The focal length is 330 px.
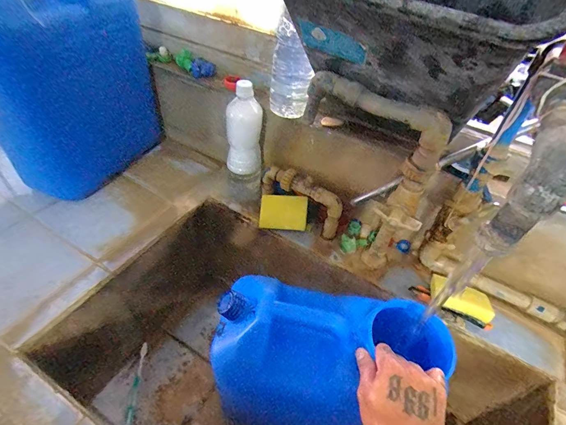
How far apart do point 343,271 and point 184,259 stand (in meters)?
0.356

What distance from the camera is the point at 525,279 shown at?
23.72 inches

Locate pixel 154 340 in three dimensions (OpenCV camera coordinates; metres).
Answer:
(-0.305, 0.302, 0.771)

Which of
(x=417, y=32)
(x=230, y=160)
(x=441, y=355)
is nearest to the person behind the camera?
(x=417, y=32)

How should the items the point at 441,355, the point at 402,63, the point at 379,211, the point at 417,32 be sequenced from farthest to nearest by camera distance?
the point at 379,211 → the point at 441,355 → the point at 402,63 → the point at 417,32

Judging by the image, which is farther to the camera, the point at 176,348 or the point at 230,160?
the point at 176,348

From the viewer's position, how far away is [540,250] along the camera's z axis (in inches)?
22.15

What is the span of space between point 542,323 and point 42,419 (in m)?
0.845

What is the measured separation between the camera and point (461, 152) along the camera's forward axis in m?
0.533

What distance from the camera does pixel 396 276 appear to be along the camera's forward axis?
64.8 cm

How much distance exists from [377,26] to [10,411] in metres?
0.660

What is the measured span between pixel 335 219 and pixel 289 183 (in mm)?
121

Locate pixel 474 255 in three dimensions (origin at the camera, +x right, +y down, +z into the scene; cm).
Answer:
(36.1, 8.1, 61.5)

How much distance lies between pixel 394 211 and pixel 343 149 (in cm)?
19.5

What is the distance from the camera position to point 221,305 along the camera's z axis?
17.93 inches

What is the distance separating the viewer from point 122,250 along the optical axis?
647mm

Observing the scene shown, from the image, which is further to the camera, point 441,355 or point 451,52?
point 441,355

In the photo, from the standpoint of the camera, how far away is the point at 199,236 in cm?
73.1

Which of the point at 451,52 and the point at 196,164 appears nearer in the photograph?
the point at 451,52

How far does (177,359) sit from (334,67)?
2.302 feet

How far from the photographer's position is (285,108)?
25.63 inches

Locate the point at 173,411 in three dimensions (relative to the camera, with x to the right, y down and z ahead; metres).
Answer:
(-0.233, 0.425, 0.696)

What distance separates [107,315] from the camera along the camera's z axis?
26.15 inches
